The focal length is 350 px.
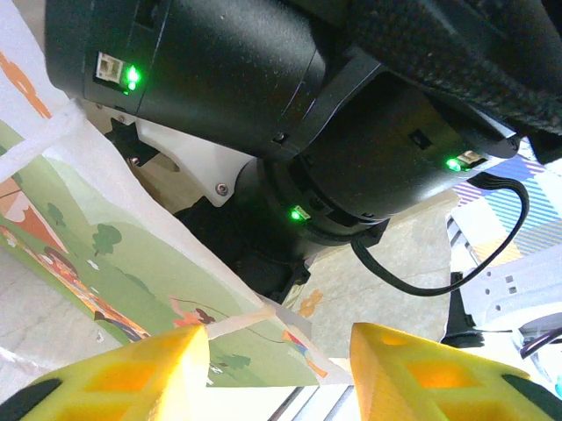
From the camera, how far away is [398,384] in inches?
2.38

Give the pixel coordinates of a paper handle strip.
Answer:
(237, 323)

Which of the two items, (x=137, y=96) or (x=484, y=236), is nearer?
(x=137, y=96)

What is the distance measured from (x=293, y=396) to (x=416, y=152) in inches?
14.14

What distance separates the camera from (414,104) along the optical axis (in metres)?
0.088

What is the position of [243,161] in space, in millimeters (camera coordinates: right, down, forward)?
(-16, -25, 171)

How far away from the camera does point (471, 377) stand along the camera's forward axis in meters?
0.063

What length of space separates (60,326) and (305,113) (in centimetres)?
30.0

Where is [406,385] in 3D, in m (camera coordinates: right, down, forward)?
(0.023, 0.031, 0.060)

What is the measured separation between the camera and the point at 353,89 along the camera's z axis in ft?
0.268

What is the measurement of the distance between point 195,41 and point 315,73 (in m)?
0.026

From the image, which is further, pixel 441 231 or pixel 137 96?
pixel 441 231

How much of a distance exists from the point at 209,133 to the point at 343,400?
41.7 cm

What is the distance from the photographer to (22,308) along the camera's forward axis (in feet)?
0.905

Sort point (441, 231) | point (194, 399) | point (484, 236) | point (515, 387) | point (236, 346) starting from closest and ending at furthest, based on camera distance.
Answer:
1. point (515, 387)
2. point (194, 399)
3. point (236, 346)
4. point (441, 231)
5. point (484, 236)

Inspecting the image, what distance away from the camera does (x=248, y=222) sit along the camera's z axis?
15.7cm

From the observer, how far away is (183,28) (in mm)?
64

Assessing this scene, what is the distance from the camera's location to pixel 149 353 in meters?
0.073
